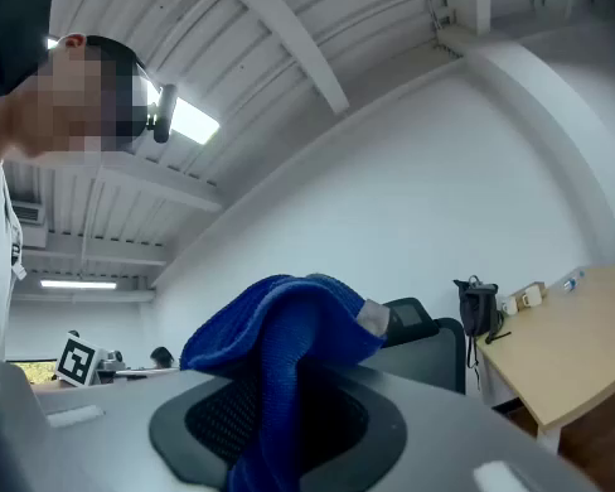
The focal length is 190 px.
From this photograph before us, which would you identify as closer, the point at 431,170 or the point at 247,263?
the point at 431,170

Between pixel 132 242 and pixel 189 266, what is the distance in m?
0.99

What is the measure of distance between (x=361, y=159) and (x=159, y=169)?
66.99 inches

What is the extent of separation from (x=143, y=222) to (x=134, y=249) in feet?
1.71

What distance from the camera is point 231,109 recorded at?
1.30 meters

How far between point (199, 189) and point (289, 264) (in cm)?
118.2

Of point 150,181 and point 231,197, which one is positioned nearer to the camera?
point 150,181

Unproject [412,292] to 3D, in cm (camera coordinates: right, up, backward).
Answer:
(68.2, -28.4, -113.9)

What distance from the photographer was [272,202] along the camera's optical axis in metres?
1.73

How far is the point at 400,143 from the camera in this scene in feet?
4.18

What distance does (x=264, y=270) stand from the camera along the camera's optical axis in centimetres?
169.1

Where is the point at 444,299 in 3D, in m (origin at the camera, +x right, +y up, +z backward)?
(0.862, -0.316, -1.044)

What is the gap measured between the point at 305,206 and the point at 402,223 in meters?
0.75

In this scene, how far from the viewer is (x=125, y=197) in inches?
59.77

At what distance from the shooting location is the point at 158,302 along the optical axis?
2.77 metres

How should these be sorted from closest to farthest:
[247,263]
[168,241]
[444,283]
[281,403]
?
[281,403] → [444,283] → [247,263] → [168,241]

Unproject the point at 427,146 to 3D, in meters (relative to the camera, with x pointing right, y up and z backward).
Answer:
(0.853, 0.705, -1.185)

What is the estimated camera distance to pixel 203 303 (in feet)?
6.88

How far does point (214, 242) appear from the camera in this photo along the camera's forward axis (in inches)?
81.33

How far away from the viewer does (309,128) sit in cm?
152.1

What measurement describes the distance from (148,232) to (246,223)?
5.341ft

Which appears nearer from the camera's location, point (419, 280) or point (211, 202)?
point (419, 280)

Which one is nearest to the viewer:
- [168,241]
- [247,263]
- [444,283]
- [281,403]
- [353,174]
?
[281,403]
